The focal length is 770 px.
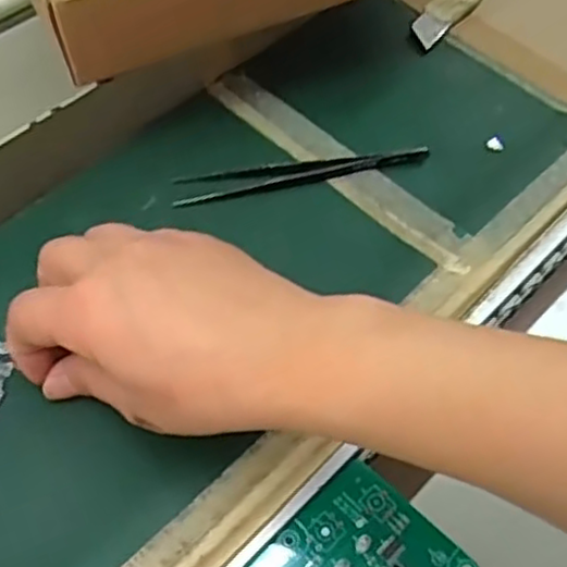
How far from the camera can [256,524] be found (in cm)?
30.3

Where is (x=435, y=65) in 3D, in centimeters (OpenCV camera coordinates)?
(9.1, -12.9, 46.5)

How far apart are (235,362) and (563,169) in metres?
0.24

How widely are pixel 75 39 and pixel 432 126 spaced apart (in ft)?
0.65

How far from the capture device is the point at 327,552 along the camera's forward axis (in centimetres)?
30.8

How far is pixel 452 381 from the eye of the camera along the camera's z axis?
0.24 meters

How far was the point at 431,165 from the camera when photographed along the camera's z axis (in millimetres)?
416

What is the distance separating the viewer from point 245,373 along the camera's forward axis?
0.26 metres

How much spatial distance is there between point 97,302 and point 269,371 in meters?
0.07

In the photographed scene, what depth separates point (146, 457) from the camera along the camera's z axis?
0.32 meters

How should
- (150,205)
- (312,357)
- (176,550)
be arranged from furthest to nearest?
1. (150,205)
2. (176,550)
3. (312,357)

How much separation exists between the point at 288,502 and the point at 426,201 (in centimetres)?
17.5

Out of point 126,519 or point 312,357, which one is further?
point 126,519

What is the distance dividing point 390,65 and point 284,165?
0.391 feet

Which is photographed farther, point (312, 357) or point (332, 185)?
point (332, 185)

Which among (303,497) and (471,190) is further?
(471,190)

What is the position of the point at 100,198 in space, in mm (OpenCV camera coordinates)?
(-93, -43, 394)

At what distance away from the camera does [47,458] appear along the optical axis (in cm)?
31.6

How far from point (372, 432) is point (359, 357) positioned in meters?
0.03

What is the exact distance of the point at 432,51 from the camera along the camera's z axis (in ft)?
1.54

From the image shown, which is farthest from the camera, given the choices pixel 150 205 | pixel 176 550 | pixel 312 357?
pixel 150 205

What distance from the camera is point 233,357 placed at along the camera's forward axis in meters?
0.26

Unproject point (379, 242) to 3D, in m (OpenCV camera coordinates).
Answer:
(0.048, -0.020, 0.385)
